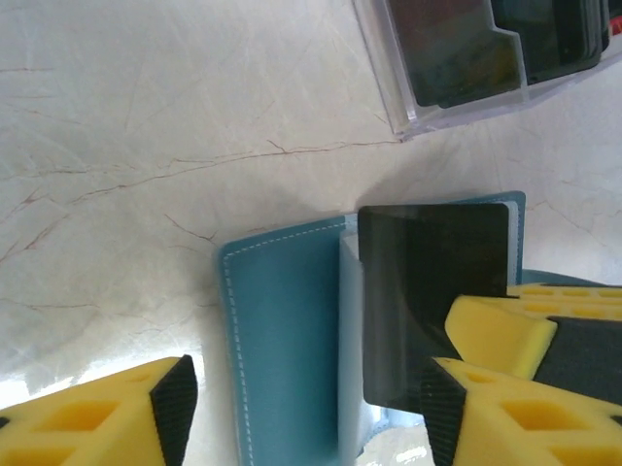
What depth would a depth sensor at the camera report for the dark credit card at pixel column 432, row 292? A rough figure will do.
Answer: 0.14 meters
Say the depth of the spot at pixel column 258, row 436. A rough figure will do.
Answer: 0.14 meters
Which of the spot at pixel column 507, row 141 and the teal card holder at pixel column 283, row 331 is the camera farther from?
Answer: the spot at pixel column 507, row 141
How far off is the spot at pixel column 247, row 15 from whoever took this picture? A rough figure will do.
Answer: 0.12 meters
Give me the range from the camera to the spot at pixel column 236, row 172. A rough figure will do.
Answer: 0.13 meters
distance from camera to the spot at pixel column 600, row 381? A rough figure will do.
Answer: 0.10 meters
What's the range from the camera to the spot at pixel column 463, row 46? A rough figure will do.
Answer: 0.13 meters
